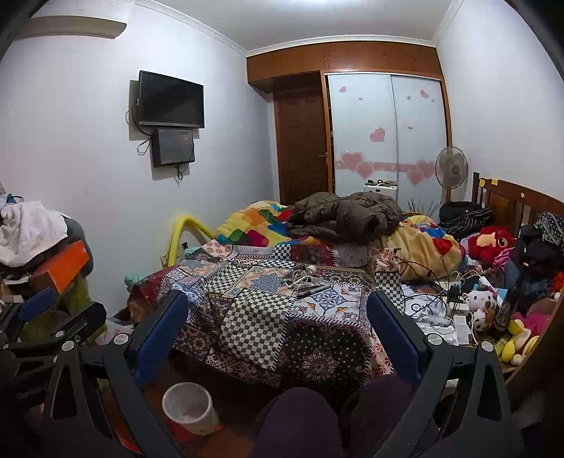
**Compared to 0.3 metres, is the brown jacket wider?**
No.

**Which is nearer to us in this shot, the brown jacket or the patchwork quilt at (247, 326)?**
The patchwork quilt.

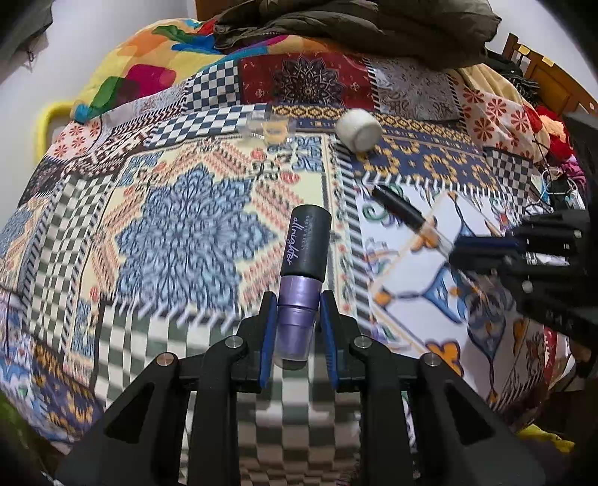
**Compared to 0.05 metres, is the black cap at (306, 248) wider?**
No.

**Which is nearer to us in this shot, the patchwork bedspread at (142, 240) or the black cap at (306, 248)?**
The black cap.

